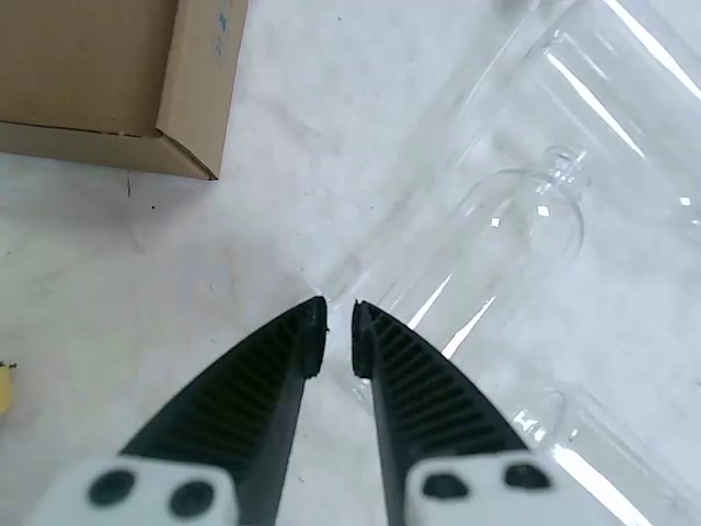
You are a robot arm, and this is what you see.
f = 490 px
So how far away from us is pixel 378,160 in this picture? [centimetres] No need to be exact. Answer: About 20 centimetres.
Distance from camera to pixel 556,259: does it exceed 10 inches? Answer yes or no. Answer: No.
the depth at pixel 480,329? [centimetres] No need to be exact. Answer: About 19 centimetres.
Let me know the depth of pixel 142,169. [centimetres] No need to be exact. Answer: About 19 centimetres.
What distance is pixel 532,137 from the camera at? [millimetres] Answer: About 195 millimetres.
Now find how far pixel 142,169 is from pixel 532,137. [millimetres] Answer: About 152 millimetres.
